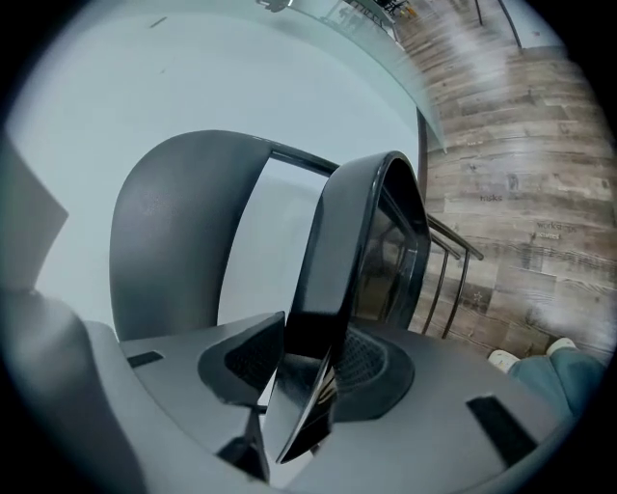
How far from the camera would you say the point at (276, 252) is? 33.0cm or so.
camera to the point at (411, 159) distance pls Maybe 57.0cm.
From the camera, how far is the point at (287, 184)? Close to 32.3cm.
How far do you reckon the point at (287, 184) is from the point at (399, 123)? My estimate is 69.4cm.
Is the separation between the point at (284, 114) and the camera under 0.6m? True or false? True.
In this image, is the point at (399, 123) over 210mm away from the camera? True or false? True.
